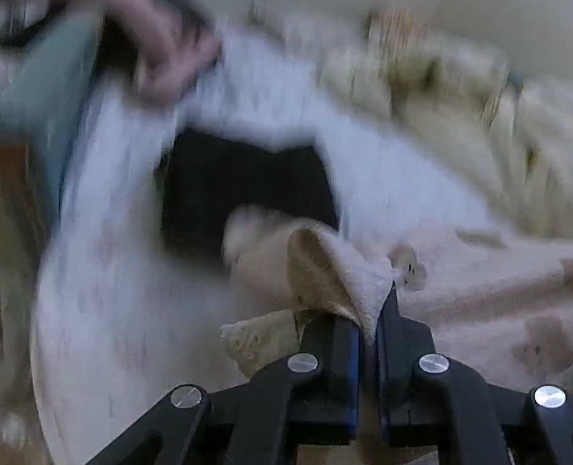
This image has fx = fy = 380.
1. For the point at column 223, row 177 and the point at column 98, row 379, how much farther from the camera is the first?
Something like 0.16 m.
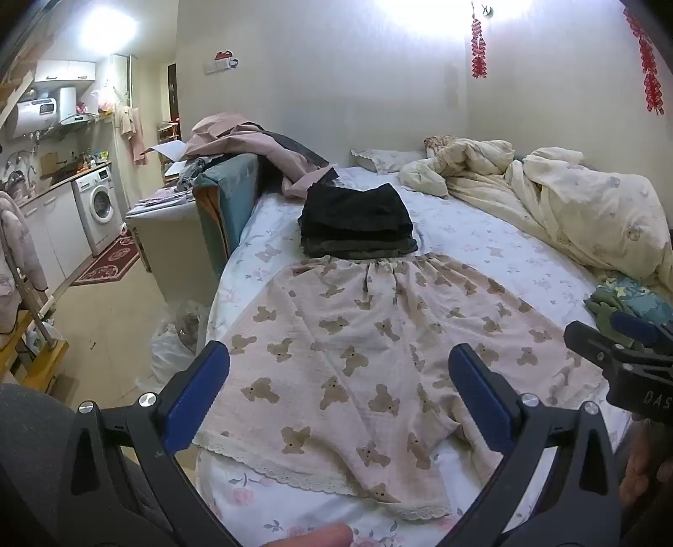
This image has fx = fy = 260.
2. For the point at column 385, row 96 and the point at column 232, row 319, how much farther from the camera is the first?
Something like 1.04 m.
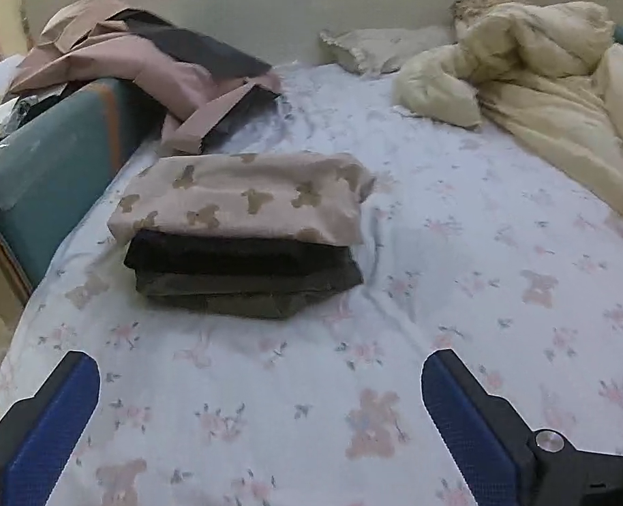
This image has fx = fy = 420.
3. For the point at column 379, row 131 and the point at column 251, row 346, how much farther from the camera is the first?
Something like 0.44 m.
